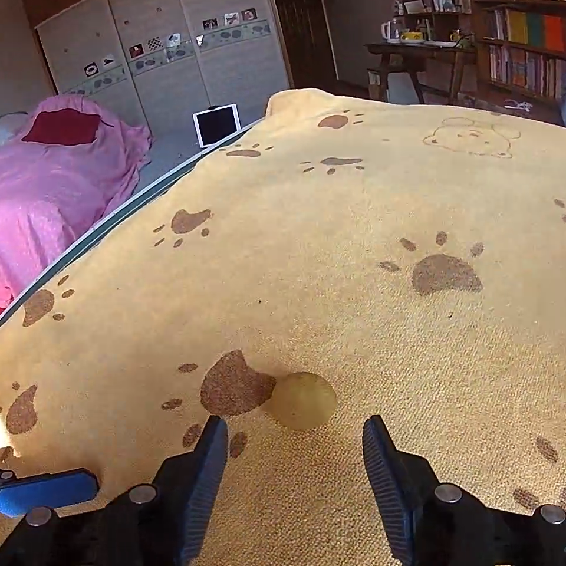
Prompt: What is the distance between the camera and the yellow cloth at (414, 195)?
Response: 265 mm or so.

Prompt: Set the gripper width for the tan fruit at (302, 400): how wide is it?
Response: About 32 mm across.

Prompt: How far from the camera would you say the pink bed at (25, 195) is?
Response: 947 mm, roughly.

